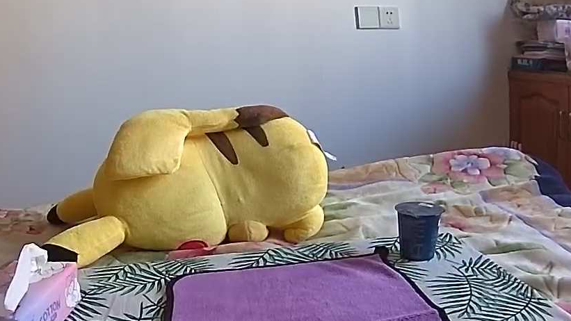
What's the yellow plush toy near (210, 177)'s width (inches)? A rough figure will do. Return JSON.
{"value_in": 8}
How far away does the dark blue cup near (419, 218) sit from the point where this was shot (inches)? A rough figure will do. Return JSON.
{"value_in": 25}
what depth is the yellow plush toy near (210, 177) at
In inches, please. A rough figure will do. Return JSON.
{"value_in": 32}
